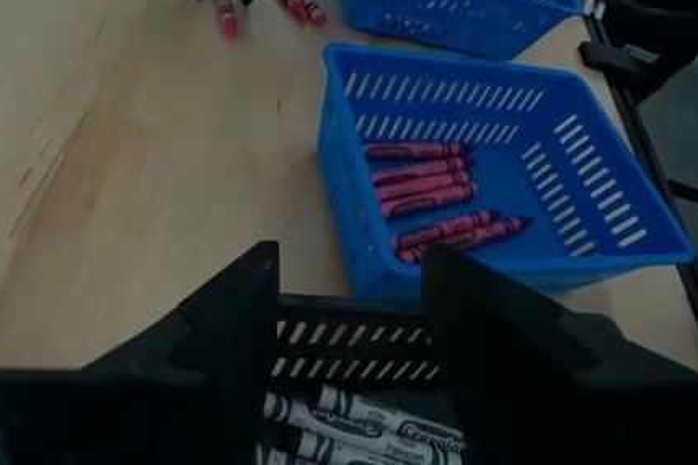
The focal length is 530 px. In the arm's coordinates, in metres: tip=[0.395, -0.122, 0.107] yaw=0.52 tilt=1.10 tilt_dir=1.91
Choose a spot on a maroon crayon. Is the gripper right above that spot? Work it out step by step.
Maroon crayon: pixel (380, 152)
Going straight down, the gripper lands at: (240, 422)
Gap right in the picture ≈ 0.061 m
Gap up in the picture ≈ 0.135 m
Picture right, in the arm's axes = (cos(yaw), sin(yaw)) = (cos(0.52), sin(0.52)) = (0.868, 0.497)
Picture up, in the arm's axes = (-sin(yaw), cos(yaw)) = (-0.497, 0.868)
Move = gap right × picture right + gap up × picture up = 0.061 × (0.868, 0.497) + 0.135 × (-0.497, 0.868) = (-0.014, 0.147) m
Target = tip + move = (0.395, -0.122) + (-0.014, 0.147) = (0.381, 0.025) m
Distance to move = √((-0.014)² + 0.147²) = 0.148 m
Lined up (within 0.02 m)? 0.148 ≥ 0.02, so no
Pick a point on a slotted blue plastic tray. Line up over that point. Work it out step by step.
Slotted blue plastic tray: pixel (558, 173)
Going straight down, the gripper lands at: (240, 422)
Gap right in the picture ≈ 0.161 m
Gap up in the picture ≈ 0.135 m
Picture right, in the arm's axes = (cos(yaw), sin(yaw)) = (cos(0.52), sin(0.52)) = (0.868, 0.497)
Picture up, in the arm's axes = (-sin(yaw), cos(yaw)) = (-0.497, 0.868)
Move = gap right × picture right + gap up × picture up = 0.161 × (0.868, 0.497) + 0.135 × (-0.497, 0.868) = (0.073, 0.197) m
Target = tip + move = (0.395, -0.122) + (0.073, 0.197) = (0.468, 0.075) m
Distance to move = √(0.073² + 0.197²) = 0.210 m
Lined up before the move (within 0.02 m)? 0.210 ≥ 0.02, so no
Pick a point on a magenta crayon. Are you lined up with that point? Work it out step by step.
Magenta crayon: pixel (478, 219)
Going straight down, the gripper lands at: (240, 422)
Gap right in the picture ≈ 0.112 m
Gap up in the picture ≈ 0.104 m
Picture right, in the arm's axes = (cos(yaw), sin(yaw)) = (cos(0.52), sin(0.52)) = (0.868, 0.497)
Picture up, in the arm's axes = (-sin(yaw), cos(yaw)) = (-0.497, 0.868)
Move = gap right × picture right + gap up × picture up = 0.112 × (0.868, 0.497) + 0.104 × (-0.497, 0.868) = (0.046, 0.146) m
Target = tip + move = (0.395, -0.122) + (0.046, 0.146) = (0.441, 0.024) m
Distance to move = √(0.046² + 0.146²) = 0.153 m
Lined up (within 0.02 m)? 0.153 ≥ 0.02, so no
